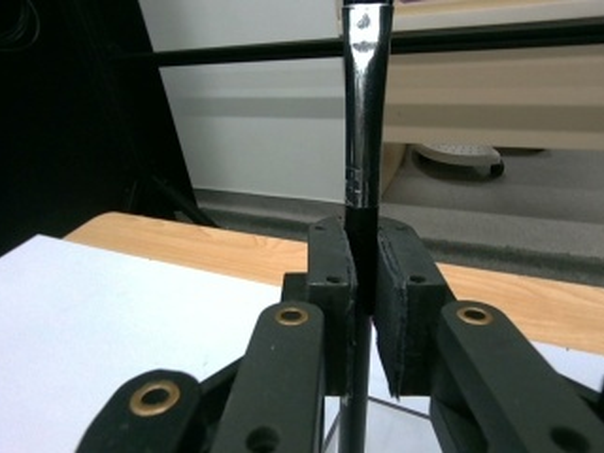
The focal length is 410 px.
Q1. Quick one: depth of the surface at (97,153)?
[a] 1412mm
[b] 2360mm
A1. [a]

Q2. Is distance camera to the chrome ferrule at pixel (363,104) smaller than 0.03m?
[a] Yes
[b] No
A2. [b]

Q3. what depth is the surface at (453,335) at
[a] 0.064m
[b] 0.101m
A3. [a]

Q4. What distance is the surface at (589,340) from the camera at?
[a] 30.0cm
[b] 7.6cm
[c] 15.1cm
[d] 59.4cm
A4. [a]

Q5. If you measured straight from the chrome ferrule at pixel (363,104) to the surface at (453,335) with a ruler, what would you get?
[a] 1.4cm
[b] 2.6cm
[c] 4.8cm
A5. [c]

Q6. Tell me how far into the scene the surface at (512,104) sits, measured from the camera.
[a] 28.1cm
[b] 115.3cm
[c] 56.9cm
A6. [b]

